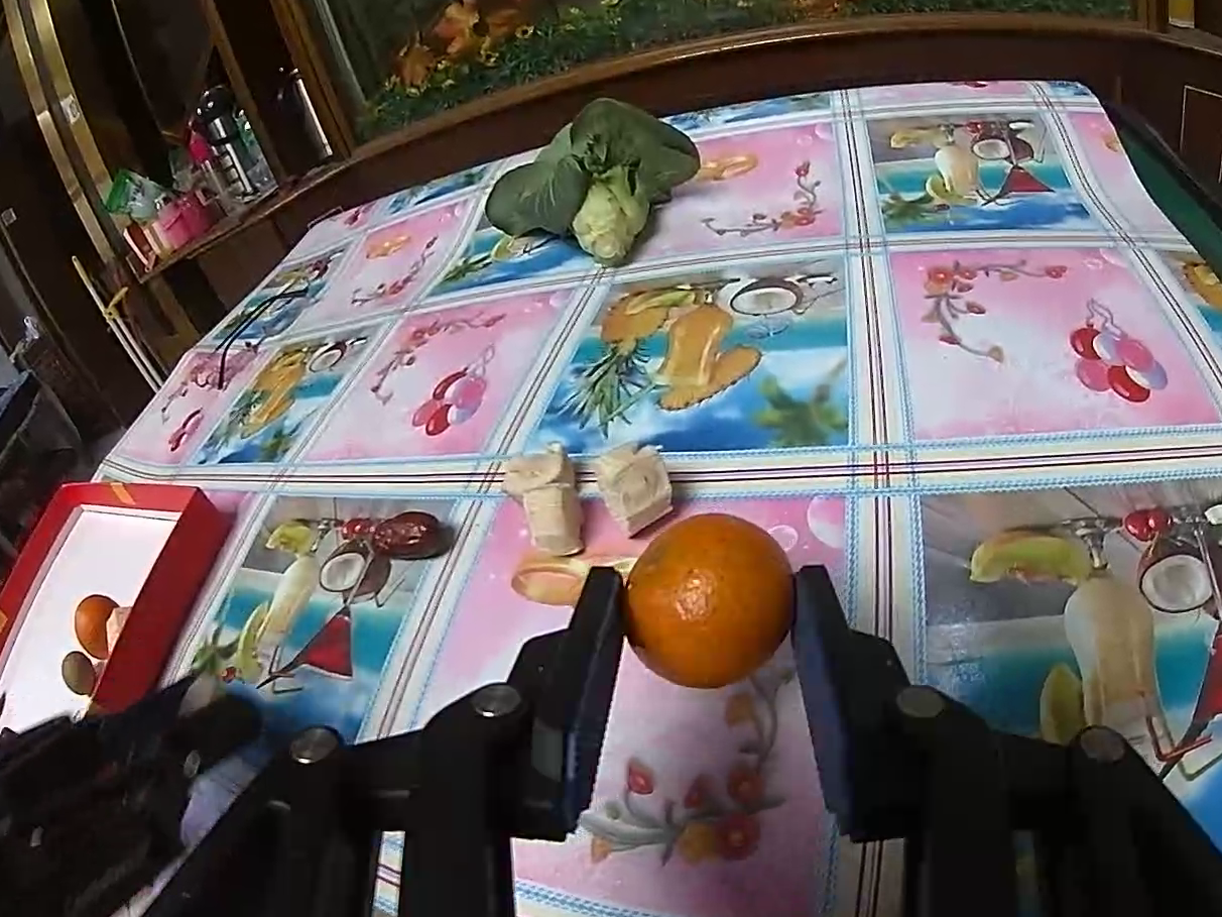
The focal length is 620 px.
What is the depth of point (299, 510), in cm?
24.7
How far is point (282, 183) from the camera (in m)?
1.273
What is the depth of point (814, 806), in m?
0.125
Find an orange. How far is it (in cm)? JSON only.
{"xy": [712, 586], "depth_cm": 10.7}
